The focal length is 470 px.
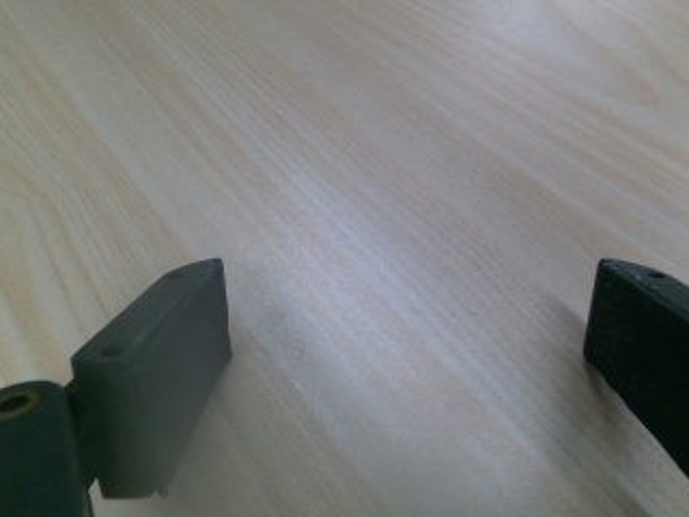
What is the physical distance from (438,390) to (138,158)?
0.10m

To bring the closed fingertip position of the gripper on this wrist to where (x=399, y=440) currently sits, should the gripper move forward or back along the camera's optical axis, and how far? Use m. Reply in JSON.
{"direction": "back", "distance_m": 0.017}

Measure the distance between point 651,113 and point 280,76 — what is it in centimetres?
11.2

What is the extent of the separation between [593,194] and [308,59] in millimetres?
95

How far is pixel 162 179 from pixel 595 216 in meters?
0.12

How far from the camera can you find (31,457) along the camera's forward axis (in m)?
0.05

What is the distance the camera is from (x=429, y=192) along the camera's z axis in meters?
0.12

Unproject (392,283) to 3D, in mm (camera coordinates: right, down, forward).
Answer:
(12, 6, 111)

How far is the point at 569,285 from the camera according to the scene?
10.9 centimetres

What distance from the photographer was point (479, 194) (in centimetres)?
12.3

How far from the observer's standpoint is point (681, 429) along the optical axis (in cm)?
6.6

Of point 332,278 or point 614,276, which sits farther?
point 332,278

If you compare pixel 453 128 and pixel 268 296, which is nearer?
pixel 268 296

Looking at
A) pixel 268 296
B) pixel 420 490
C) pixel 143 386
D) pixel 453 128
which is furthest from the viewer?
pixel 453 128

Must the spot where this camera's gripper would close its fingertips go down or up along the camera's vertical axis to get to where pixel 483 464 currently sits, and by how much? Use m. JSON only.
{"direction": "down", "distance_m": 0.033}

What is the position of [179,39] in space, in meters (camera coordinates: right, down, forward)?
(-0.055, -0.073, 0.157)

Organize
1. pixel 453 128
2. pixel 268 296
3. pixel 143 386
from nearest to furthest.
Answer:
pixel 143 386 → pixel 268 296 → pixel 453 128

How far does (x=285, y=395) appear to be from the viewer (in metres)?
0.10

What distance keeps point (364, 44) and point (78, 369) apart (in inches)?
5.16

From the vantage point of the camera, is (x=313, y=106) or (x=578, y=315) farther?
(x=313, y=106)

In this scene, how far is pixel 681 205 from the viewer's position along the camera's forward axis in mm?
118

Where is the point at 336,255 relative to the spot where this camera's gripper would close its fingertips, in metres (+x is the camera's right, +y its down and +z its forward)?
(-0.016, -0.009, 0.004)

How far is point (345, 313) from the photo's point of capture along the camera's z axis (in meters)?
0.11

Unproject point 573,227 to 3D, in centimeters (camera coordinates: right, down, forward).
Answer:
(5.9, -0.8, 11.7)

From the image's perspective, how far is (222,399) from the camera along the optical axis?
3.95 inches

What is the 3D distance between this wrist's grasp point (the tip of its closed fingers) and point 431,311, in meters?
0.009

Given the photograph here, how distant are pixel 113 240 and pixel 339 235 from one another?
0.188ft
